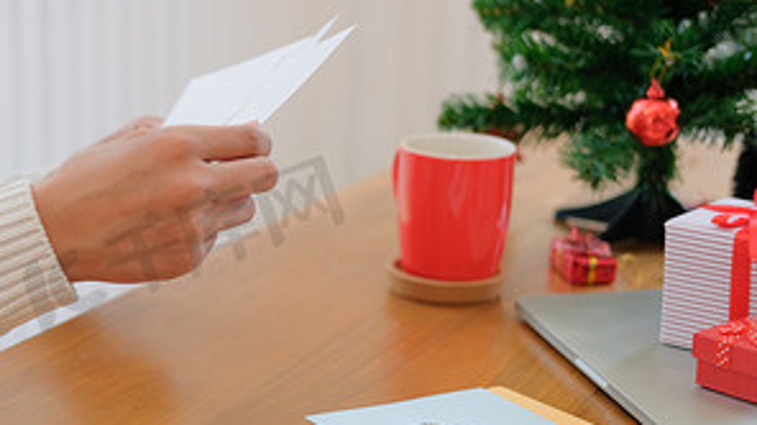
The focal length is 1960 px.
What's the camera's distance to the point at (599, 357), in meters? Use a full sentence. In camera coordinates, the point at (599, 357) has a depth of 1.15 m.
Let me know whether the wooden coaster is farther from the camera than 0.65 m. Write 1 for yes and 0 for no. 1
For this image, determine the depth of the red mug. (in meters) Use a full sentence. In this image, the depth of the red mug is roughly 1.26 m.
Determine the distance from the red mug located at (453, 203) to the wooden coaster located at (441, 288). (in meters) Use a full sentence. As the crow flies, the red mug located at (453, 203) to the wooden coaster located at (441, 288) is 0.06 m.
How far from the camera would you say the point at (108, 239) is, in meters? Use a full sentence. The range from the camera to the point at (108, 239) is 1.10 m.
